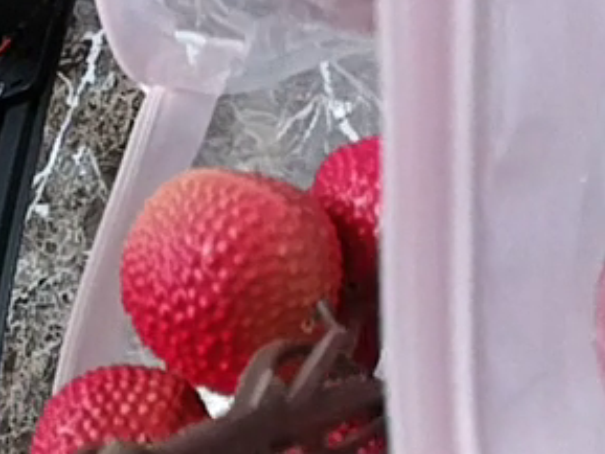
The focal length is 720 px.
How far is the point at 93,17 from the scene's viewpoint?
0.51 meters

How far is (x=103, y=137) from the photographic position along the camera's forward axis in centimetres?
41.9

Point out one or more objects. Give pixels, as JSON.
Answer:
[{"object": "strawberries", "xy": [225, 273]}, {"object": "zipper", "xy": [480, 197]}]

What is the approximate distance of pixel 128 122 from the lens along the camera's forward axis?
0.42 meters

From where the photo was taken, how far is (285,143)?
0.37m

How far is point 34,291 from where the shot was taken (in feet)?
1.20
